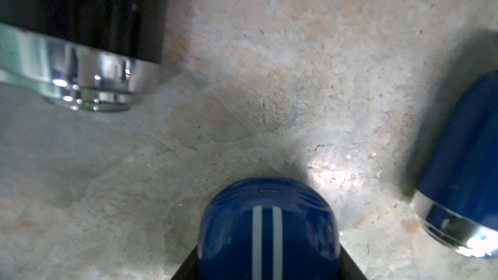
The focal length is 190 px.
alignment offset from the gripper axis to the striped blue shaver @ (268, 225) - right 0.000m, then up 0.036m
